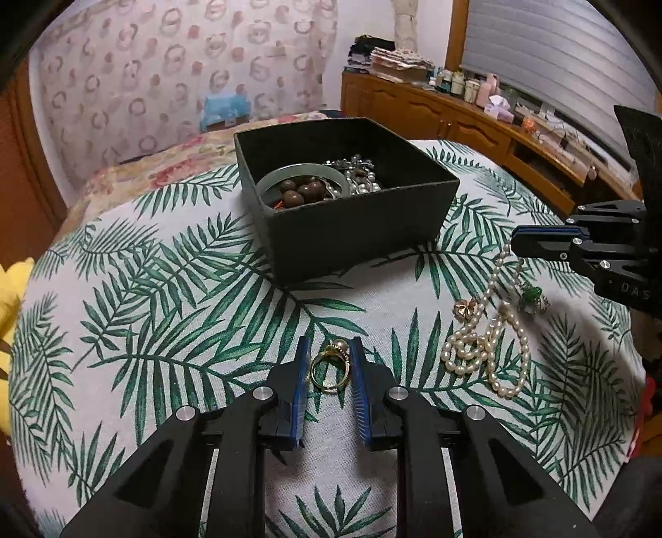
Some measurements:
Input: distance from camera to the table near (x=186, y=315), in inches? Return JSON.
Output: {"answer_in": 5.4}
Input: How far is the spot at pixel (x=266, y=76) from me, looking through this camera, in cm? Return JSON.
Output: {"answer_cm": 138.5}
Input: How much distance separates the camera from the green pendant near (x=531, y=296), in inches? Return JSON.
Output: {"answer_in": 6.2}
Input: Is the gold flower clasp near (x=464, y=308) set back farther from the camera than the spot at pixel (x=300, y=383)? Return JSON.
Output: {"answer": true}
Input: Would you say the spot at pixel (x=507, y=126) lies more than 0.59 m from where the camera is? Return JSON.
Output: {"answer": true}
